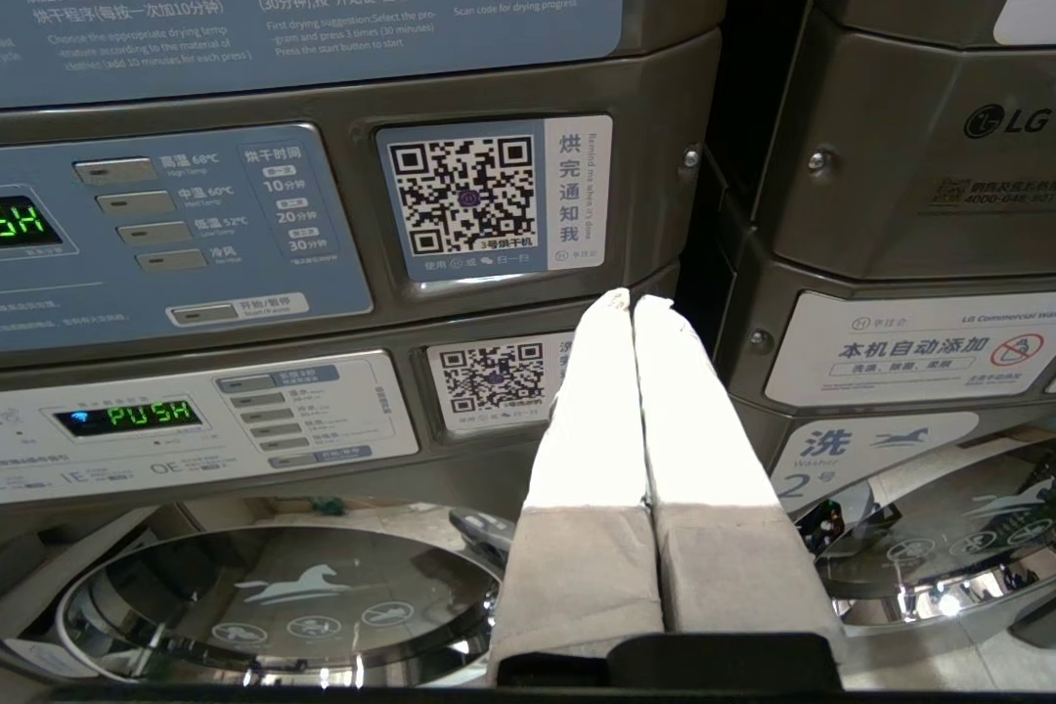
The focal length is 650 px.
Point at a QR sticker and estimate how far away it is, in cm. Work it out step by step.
Position in the image: (465, 179)
Edge pixels: (399, 200), (535, 190)
Span in the image = √((535 − 399)² + (200 − 190)²) = 136 px
Real span ≈ 6.1 cm
Distance from the camera = focal length × real span / span in the image = 650 × 6.1 / 136 = 29.2 cm
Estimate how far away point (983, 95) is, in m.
0.28
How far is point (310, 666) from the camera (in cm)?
74.7
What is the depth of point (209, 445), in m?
0.39
